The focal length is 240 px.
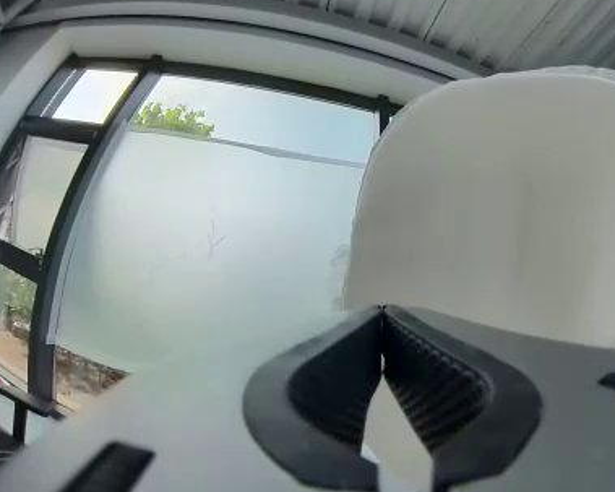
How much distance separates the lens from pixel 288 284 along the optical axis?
1.182m

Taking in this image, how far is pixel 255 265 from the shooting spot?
1.193 metres

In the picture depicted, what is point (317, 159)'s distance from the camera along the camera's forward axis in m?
1.342

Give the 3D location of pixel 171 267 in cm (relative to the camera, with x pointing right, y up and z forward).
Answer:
(-63.6, -11.6, 116.1)

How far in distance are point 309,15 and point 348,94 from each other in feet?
1.920

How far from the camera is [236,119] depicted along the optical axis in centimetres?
136.9

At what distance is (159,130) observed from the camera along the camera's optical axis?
4.292ft

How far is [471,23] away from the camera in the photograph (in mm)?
901

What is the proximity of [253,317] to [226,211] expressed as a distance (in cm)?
51.3

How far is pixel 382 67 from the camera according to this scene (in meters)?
1.185

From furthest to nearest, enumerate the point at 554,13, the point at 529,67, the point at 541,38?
the point at 529,67 > the point at 541,38 > the point at 554,13

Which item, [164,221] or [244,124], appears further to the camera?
[244,124]

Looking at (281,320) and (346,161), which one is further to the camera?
(346,161)

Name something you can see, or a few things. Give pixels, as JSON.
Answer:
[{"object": "cushion", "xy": [539, 208]}]

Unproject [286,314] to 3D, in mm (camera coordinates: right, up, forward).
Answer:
(-99, -307, 1152)

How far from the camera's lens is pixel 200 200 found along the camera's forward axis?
1.240 meters

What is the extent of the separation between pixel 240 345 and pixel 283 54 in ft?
5.201

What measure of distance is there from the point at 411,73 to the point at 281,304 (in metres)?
1.527
